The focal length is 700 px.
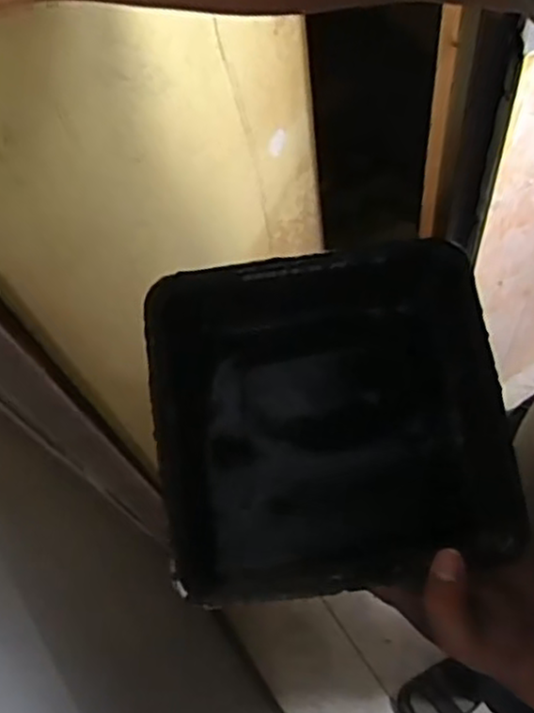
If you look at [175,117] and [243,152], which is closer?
[175,117]

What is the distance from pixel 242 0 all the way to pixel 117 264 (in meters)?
0.545

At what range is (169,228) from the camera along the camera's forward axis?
988 millimetres

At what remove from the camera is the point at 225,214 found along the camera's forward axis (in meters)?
1.132

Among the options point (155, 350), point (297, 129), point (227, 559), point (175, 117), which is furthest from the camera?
point (297, 129)

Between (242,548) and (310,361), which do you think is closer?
(242,548)

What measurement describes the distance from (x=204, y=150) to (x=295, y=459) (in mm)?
648

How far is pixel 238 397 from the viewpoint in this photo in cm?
45.4

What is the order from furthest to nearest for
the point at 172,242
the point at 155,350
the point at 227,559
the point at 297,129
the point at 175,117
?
1. the point at 297,129
2. the point at 172,242
3. the point at 175,117
4. the point at 155,350
5. the point at 227,559

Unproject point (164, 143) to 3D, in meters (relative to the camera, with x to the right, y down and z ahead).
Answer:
(-0.120, -0.253, 0.888)

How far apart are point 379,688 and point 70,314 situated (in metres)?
1.039

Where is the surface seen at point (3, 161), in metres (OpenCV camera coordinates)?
(-0.244, -0.179, 0.703)

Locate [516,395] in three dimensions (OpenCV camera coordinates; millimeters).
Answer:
(631, 99, 1713)

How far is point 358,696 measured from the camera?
4.659 ft

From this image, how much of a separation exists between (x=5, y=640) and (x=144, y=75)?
615 mm

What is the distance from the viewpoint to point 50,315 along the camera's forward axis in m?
0.863

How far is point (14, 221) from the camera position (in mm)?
750

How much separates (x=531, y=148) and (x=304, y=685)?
1123 mm

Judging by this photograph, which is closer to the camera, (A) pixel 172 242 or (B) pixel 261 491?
(B) pixel 261 491

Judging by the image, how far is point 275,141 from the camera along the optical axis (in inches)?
45.21

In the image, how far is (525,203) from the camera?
1075mm

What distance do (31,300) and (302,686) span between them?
1024 millimetres

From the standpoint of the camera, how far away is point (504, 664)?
391mm
